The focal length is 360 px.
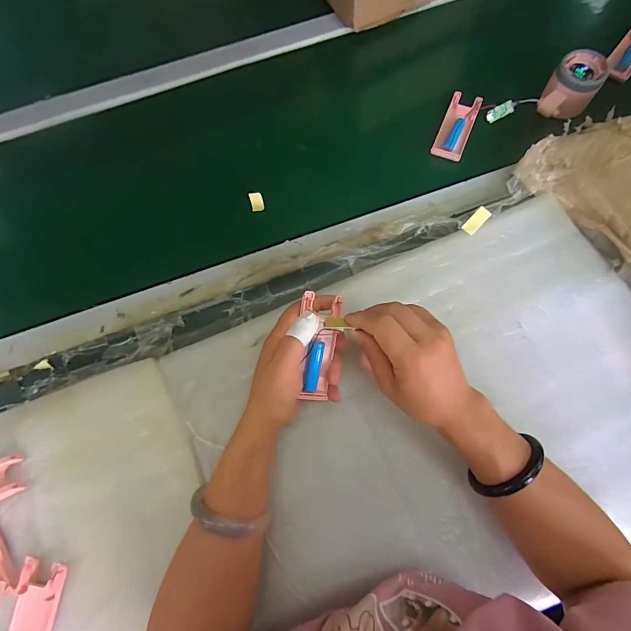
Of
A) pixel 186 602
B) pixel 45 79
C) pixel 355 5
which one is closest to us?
pixel 186 602

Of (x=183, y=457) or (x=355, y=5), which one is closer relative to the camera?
(x=183, y=457)

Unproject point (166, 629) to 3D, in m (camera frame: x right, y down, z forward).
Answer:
(-0.117, 0.246, 0.272)

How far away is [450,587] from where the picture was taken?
0.286 meters

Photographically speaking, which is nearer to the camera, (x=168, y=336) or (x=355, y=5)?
(x=168, y=336)

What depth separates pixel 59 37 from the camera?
712 millimetres

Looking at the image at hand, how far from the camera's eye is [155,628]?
0.275 meters

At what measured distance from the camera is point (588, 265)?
15.37 inches

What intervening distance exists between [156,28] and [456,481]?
3.185ft

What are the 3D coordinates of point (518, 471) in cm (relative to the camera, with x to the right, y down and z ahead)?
(16.8, 12.9, 28.2)

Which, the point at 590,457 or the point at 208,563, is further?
the point at 590,457

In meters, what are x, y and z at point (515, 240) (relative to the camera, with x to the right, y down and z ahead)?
(0.232, -0.086, 0.411)

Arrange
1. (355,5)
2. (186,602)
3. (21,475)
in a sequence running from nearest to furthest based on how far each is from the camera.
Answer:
1. (186,602)
2. (21,475)
3. (355,5)

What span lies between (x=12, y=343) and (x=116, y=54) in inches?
25.76

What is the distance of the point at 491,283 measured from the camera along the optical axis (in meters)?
0.403

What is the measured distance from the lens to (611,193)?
0.373m

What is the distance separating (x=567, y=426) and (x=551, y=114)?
15.02 inches

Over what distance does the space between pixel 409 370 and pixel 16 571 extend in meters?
0.419

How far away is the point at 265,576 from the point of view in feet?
1.101

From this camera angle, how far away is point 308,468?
0.364 metres

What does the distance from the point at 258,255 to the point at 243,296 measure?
54mm

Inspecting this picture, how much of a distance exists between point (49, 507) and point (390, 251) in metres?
0.457

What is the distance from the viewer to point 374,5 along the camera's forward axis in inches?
20.72
